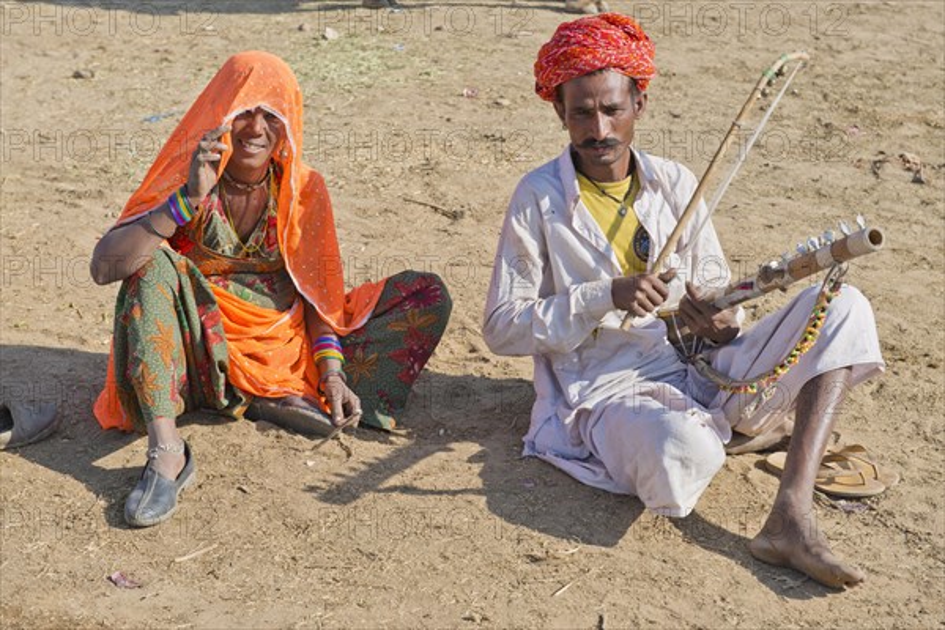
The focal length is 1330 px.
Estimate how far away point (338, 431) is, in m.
4.617
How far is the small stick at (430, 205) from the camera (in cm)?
676.6
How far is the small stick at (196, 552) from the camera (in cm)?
408.2
